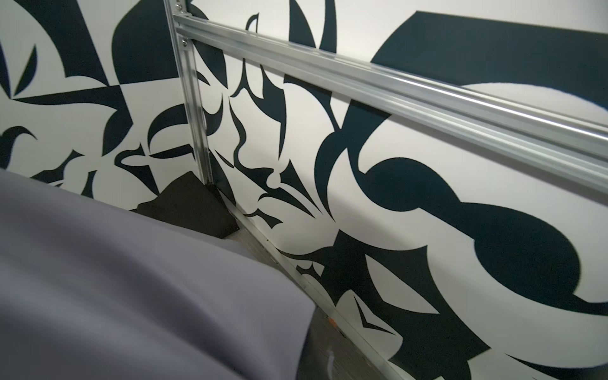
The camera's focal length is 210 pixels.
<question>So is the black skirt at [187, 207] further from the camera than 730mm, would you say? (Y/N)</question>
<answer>N</answer>
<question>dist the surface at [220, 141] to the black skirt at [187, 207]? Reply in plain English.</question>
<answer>185mm</answer>
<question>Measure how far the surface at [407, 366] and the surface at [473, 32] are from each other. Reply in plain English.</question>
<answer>Around 459mm.</answer>
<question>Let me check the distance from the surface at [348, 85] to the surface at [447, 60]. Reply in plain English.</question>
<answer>approx 90mm</answer>
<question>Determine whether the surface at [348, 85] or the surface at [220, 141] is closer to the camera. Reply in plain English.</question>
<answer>Closer: the surface at [348, 85]</answer>
